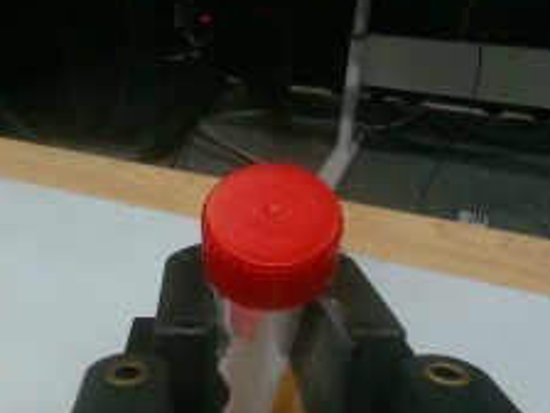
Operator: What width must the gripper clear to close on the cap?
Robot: 0.7 inches
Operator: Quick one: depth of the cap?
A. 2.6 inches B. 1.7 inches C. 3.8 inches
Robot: A
